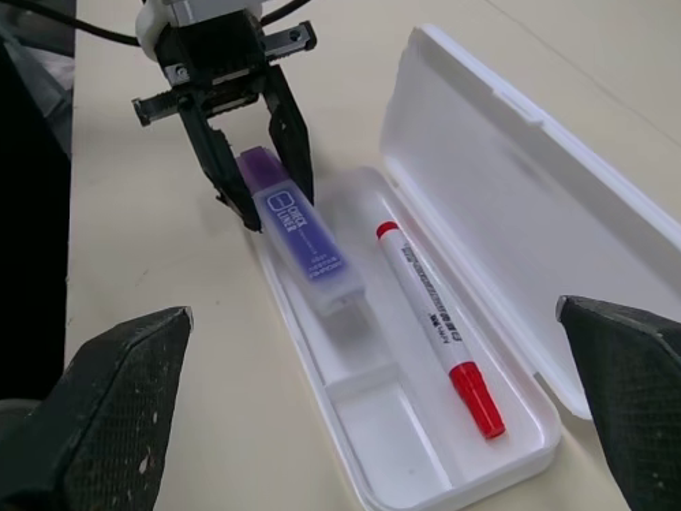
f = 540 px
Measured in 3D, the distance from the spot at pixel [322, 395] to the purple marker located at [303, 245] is 7 cm.
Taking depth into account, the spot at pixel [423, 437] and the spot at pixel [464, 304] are 7 cm apart.
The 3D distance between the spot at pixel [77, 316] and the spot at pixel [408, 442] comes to 19 cm.
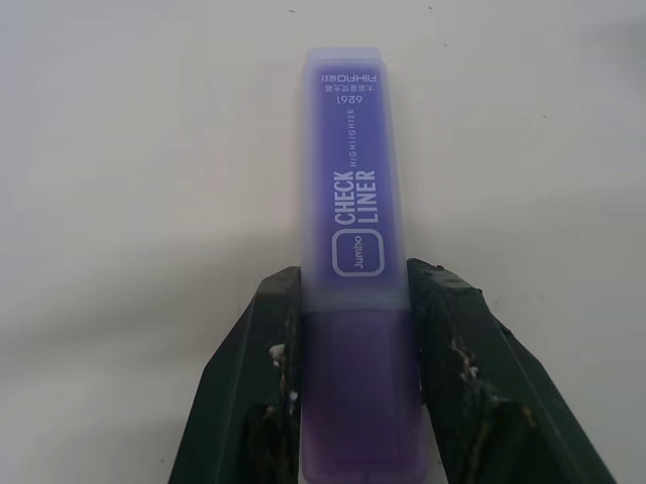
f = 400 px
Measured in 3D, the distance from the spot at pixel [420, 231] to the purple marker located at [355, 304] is 4 cm.
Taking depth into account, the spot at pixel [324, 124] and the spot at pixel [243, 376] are 7 cm apart.
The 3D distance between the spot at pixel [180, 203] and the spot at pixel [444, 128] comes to 9 cm.
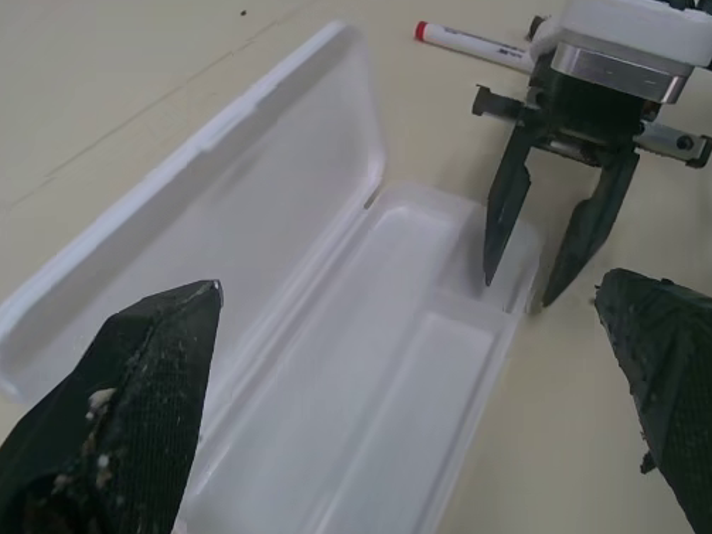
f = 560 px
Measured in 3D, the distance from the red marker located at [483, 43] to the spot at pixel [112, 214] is 33 cm.
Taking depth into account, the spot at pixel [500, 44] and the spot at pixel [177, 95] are 24 cm apart.
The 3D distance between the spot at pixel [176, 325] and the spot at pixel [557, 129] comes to 19 cm.
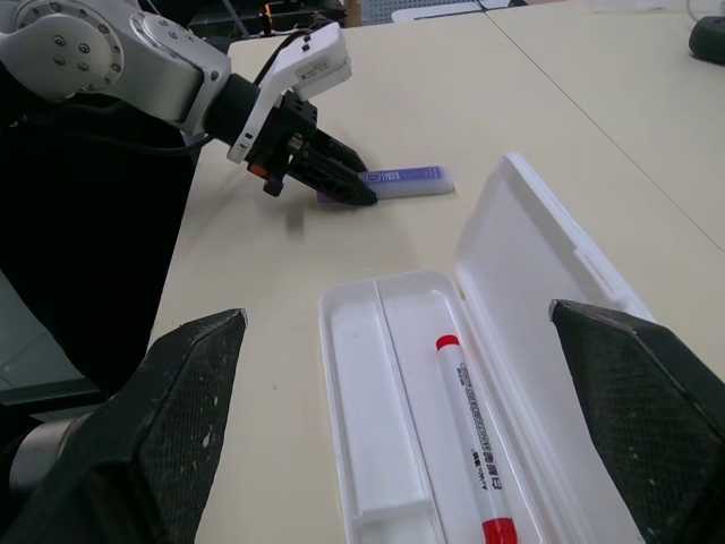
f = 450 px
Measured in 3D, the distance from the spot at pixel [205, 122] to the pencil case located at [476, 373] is 25 cm.
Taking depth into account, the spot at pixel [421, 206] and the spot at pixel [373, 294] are 10 cm apart.
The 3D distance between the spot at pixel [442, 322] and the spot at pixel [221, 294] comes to 15 cm.
